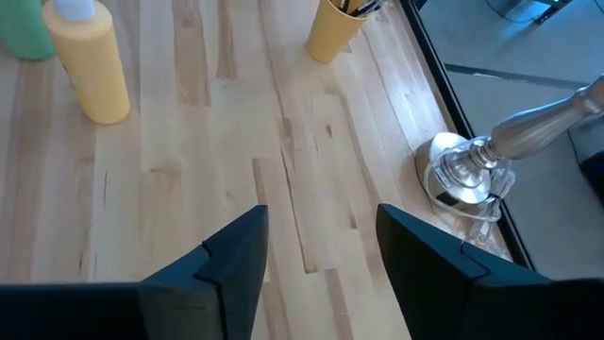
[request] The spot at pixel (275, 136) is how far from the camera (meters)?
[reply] It's 0.43 m away.
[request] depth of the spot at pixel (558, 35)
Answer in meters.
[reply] 3.04 m or so.
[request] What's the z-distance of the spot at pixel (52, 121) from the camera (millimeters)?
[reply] That's 338 mm.
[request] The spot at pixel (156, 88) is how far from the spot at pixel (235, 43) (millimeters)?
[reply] approx 147 mm
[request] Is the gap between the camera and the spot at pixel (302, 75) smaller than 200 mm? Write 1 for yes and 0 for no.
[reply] 0
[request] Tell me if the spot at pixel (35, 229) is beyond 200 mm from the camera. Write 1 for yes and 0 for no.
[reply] 1
